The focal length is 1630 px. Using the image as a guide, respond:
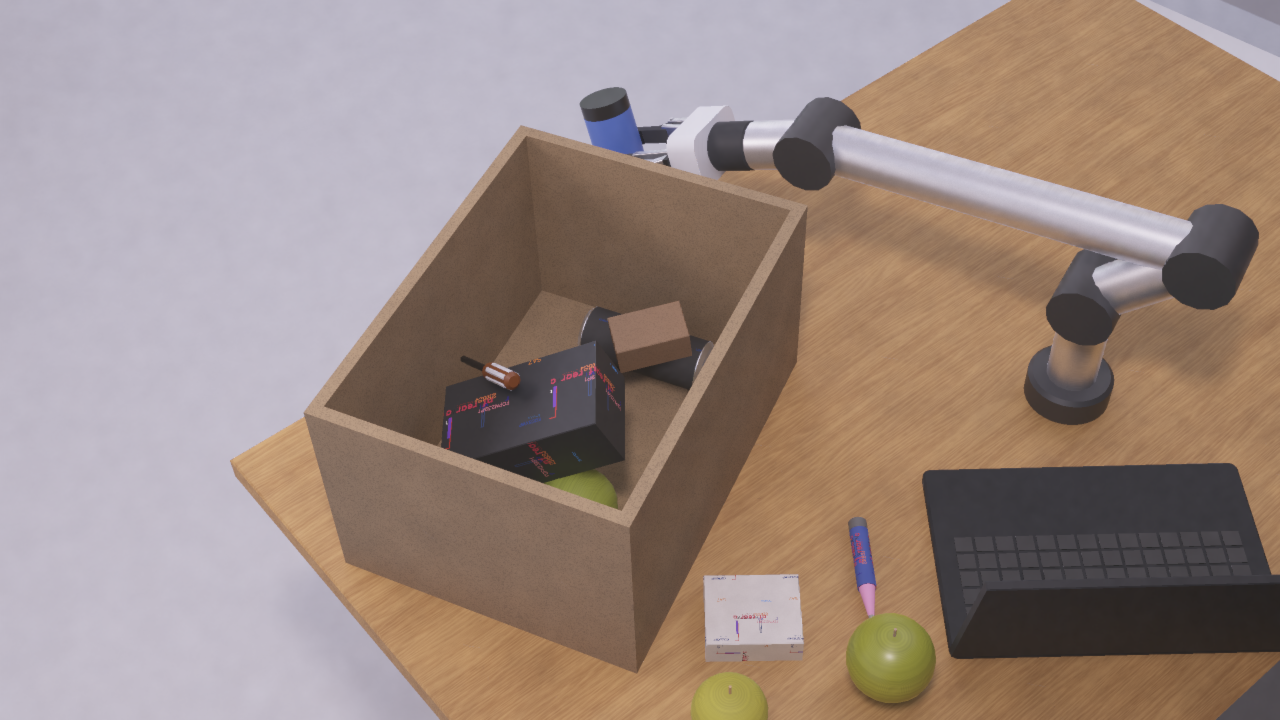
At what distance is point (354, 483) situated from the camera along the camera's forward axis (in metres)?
1.41

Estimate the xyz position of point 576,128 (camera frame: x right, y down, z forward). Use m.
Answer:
(-0.115, -0.420, 2.946)

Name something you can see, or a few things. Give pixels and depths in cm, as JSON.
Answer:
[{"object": "box", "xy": [542, 416], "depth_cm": 144.8}]

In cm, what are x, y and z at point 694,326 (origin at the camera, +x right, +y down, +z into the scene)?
(5.7, -3.5, 168.5)

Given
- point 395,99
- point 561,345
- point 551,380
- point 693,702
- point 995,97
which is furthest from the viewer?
point 395,99

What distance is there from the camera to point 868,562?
1489mm

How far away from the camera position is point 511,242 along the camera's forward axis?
163.3 cm

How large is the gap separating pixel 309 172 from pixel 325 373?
0.48 metres

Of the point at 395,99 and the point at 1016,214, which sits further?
the point at 395,99

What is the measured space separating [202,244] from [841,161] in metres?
1.52

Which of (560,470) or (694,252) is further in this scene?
(694,252)

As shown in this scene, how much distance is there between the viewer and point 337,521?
147.2 centimetres

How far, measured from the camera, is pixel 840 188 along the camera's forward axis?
1850 millimetres

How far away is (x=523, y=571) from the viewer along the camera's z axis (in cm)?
139.3

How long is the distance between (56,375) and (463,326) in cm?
124.9

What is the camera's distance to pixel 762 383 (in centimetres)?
155.8

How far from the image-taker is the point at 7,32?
10.440 ft

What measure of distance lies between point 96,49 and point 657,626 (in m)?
2.16
